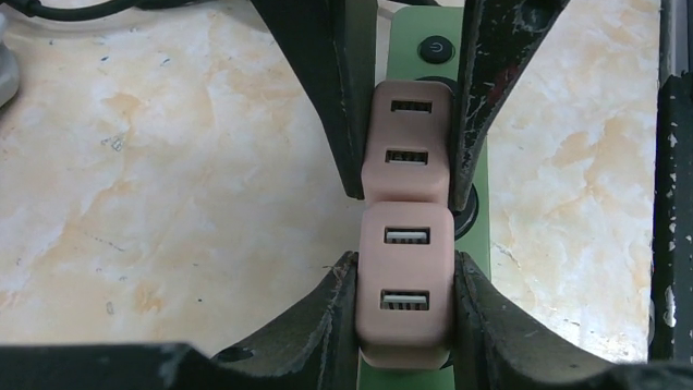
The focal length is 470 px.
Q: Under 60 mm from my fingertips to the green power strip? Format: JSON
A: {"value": false}
